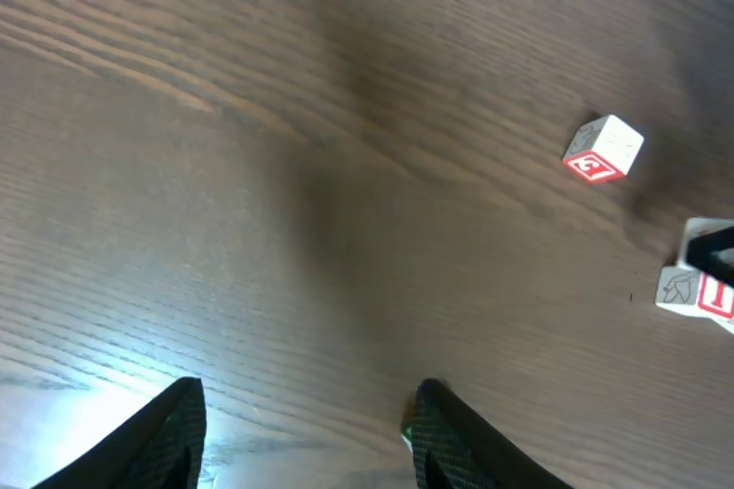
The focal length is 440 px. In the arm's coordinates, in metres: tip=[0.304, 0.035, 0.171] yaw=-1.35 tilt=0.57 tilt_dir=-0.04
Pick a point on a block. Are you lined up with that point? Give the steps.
Block: pixel (605, 144)
Spot straight below the gripper: (253, 327)
Offset right in the image ≈ 0.223 m
Offset up in the image ≈ 0.120 m
Image right, in the arm's axes = (cos(yaw), sin(yaw)) = (cos(-1.35), sin(-1.35)) = (0.219, -0.976)
Image up, in the arm's axes = (-sin(yaw), cos(yaw)) = (0.976, 0.219)
Move = offset right · image right + offset up · image up = 0.223 · (0.219, -0.976) + 0.120 · (0.976, 0.219) = (0.166, -0.191) m
Goal = tip + move = (0.304, 0.035) + (0.166, -0.191) = (0.470, -0.156) m
Distance to move = √(0.166² + (-0.191)²) = 0.253 m
Lined up (within 0.02 m)? 0.253 ≥ 0.02, so no
